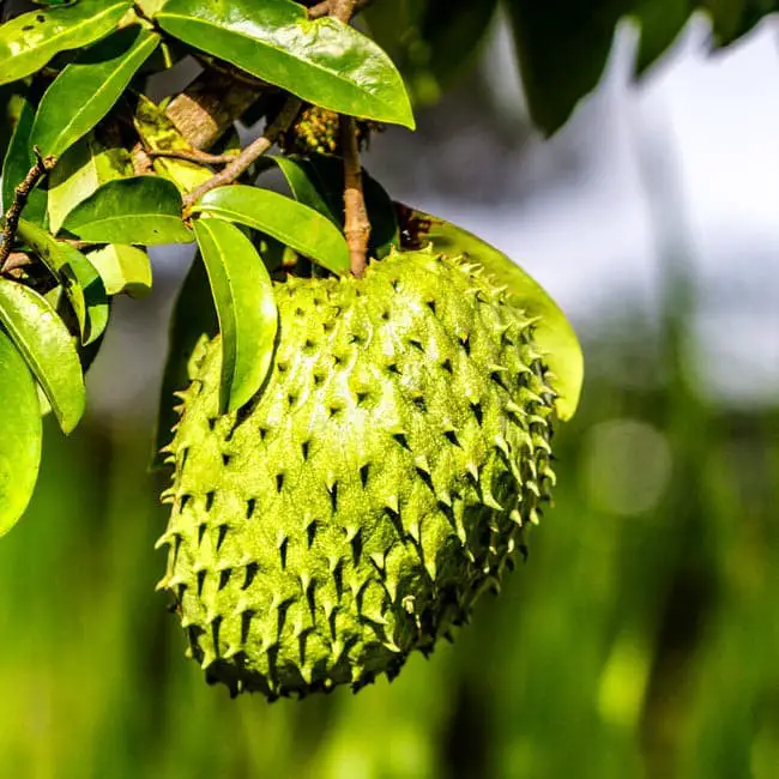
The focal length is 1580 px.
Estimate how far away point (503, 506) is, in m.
0.61
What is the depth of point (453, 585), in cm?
61.8
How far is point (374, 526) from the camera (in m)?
0.58
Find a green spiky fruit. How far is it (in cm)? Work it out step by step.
Pixel: (358, 477)
Endpoints: (218, 678), (491, 283)
Apparent span = √((491 - 218)² + (678 - 283)²) = 480 px
Actual span ≈ 18.0 cm
Distance = focal length × actual span / apparent span = 1580 × 18.0 / 480 = 59.2 cm
